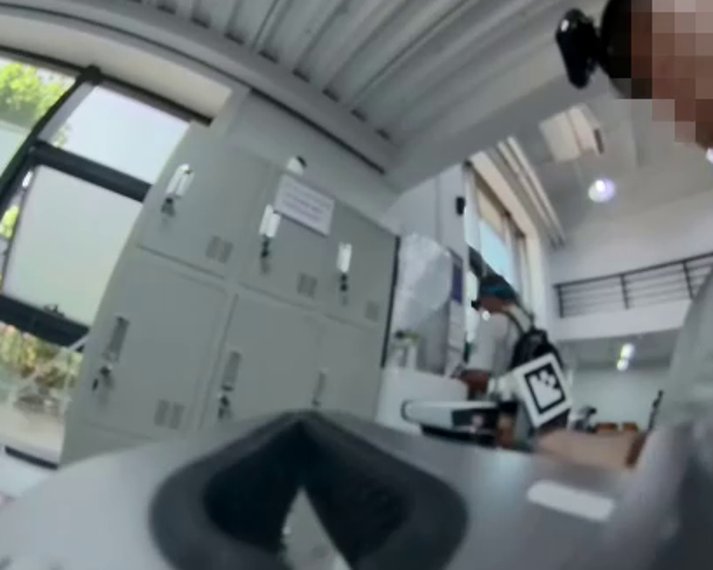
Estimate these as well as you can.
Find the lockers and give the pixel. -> x=242, y=308
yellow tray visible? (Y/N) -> N
